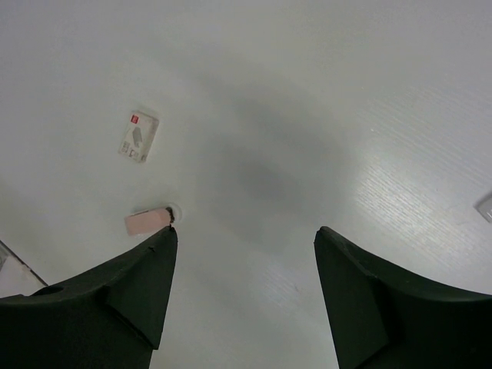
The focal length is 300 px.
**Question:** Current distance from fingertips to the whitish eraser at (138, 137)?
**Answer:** 25.3 cm.

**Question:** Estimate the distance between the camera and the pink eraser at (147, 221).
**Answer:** 33.3 cm.

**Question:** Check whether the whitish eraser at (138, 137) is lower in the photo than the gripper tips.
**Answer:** No.

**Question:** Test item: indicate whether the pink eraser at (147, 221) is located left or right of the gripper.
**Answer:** Left.

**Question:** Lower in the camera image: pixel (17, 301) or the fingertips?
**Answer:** Pixel (17, 301).

